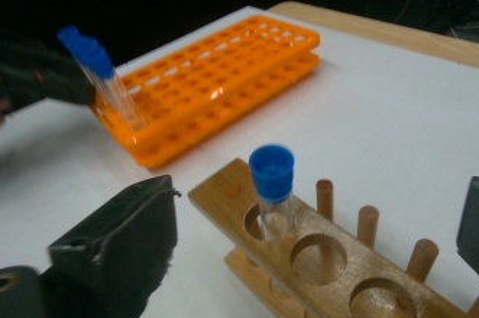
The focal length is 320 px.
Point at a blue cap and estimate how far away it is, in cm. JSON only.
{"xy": [271, 159], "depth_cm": 11.7}
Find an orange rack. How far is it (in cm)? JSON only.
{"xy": [198, 88], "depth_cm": 31.2}
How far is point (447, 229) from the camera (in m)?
0.222
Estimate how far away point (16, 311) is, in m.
0.047
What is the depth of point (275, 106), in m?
0.353
